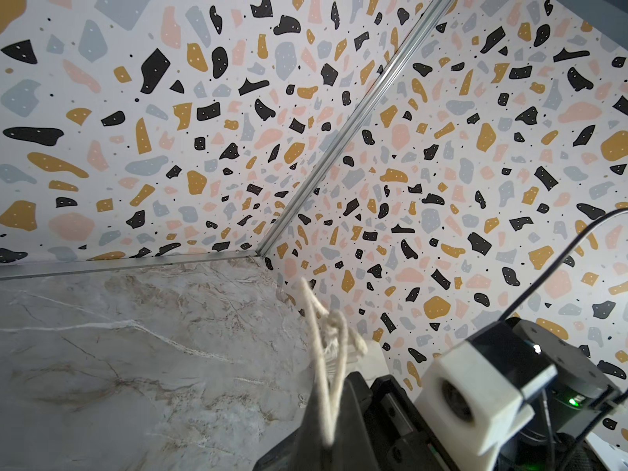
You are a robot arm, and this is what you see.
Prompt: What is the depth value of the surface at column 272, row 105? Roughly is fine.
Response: 0.55 m.

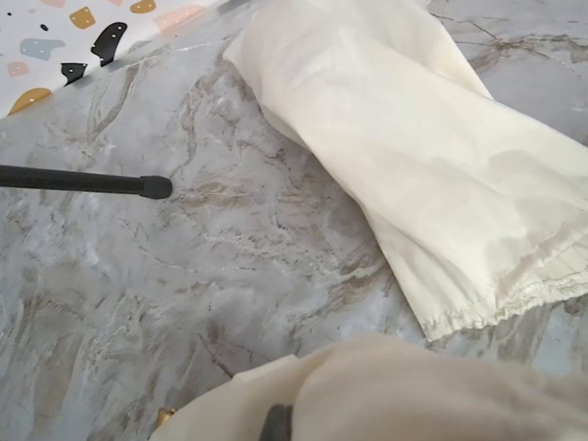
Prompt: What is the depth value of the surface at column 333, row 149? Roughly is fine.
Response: 0.24 m.

